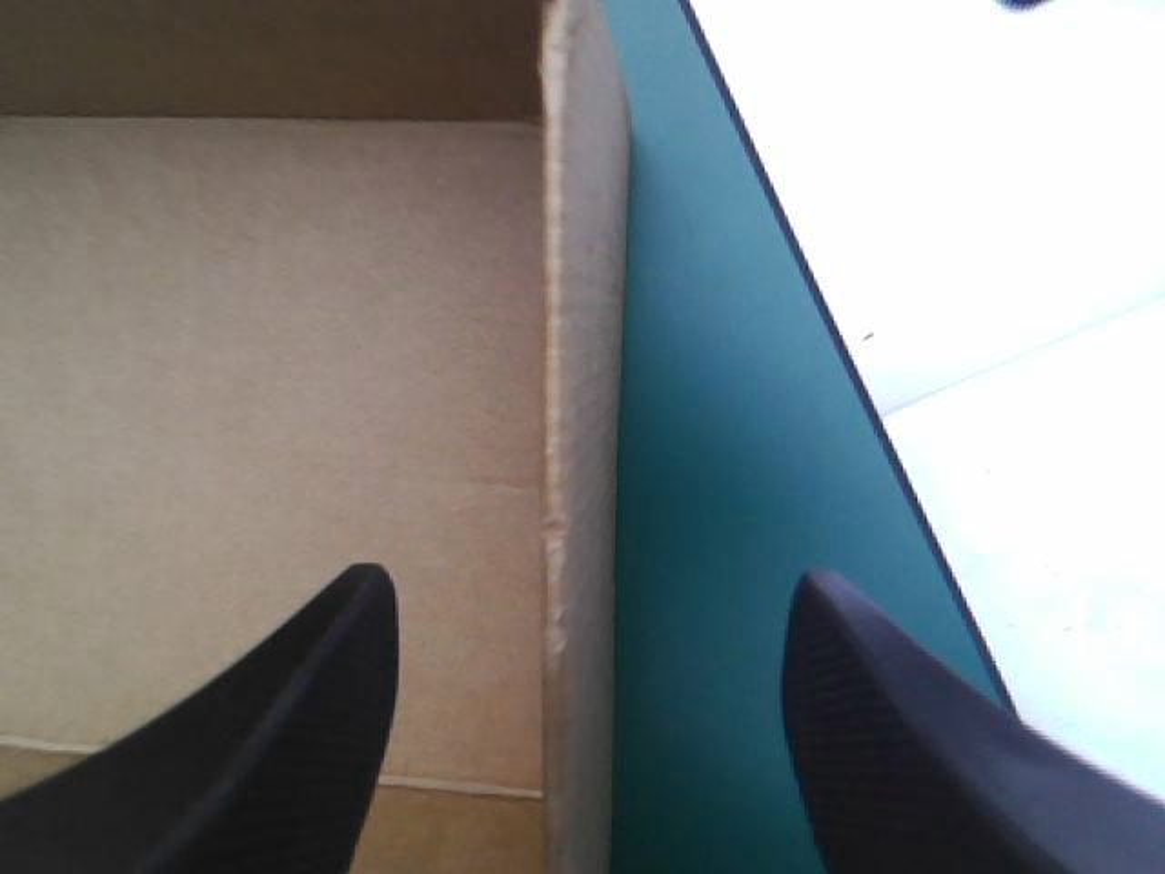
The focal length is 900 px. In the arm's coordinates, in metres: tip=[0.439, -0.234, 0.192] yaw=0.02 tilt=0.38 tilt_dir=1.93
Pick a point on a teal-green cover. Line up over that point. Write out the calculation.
Teal-green cover: pixel (729, 457)
Spot straight below the gripper: (640, 517)
Gap right in the image ≈ 0.022 m
Gap up in the image ≈ 0.017 m
Image right, in the arm's axes = (cos(yaw), sin(yaw)) = (cos(0.02), sin(0.02)) = (1.000, 0.020)
Image up, in the arm's axes = (-sin(yaw), cos(yaw)) = (-0.020, 1.000)
Move = gap right * image right + gap up * image up = 0.022 * (1.000, 0.020) + 0.017 * (-0.020, 1.000) = (0.022, 0.017) m
Goal = tip + move = (0.439, -0.234) + (0.022, 0.017) = (0.461, -0.217) m
Distance to move = sqrt(0.022^2 + 0.017^2) = 0.028 m
Lined up before the move (within 0.02 m)? 0.028 >= 0.02, so no
